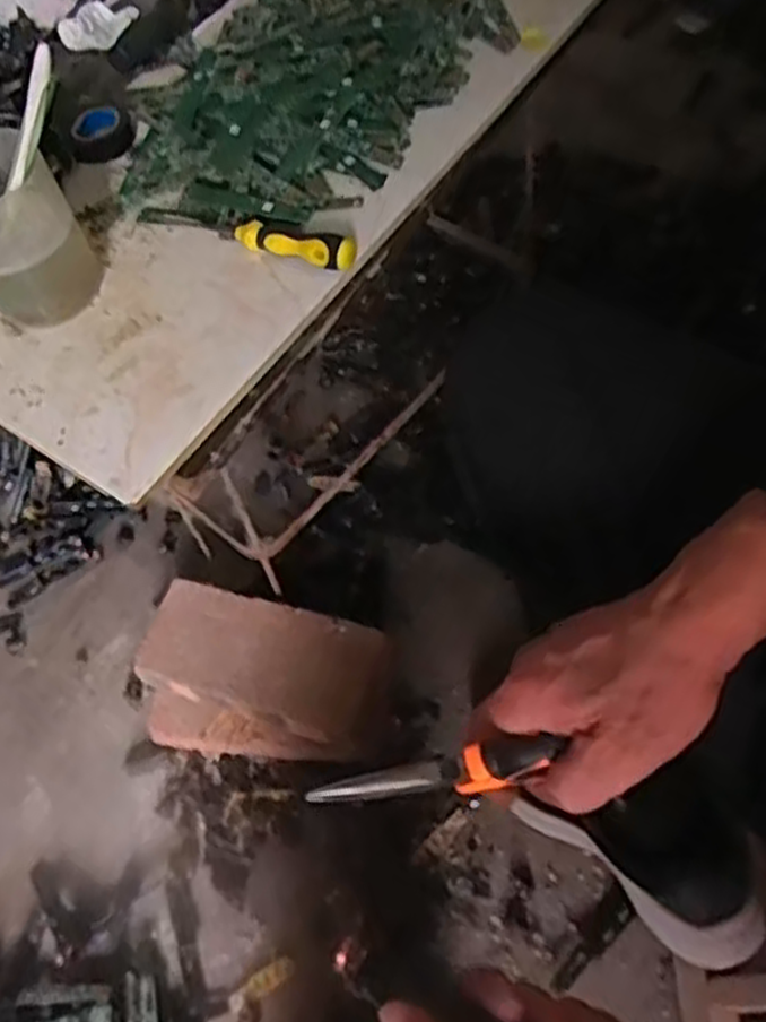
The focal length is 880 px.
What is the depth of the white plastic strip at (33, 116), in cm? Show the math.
Endpoints: (46, 42), (15, 191)
True size ≈ 8.7 cm
Size in pixels = sqrt((46 - 15)^2 + (191 - 42)^2) = 152 px
Depth = focal length * true size / size in pixels = 880 * 8.7 / 152 = 50.4 cm
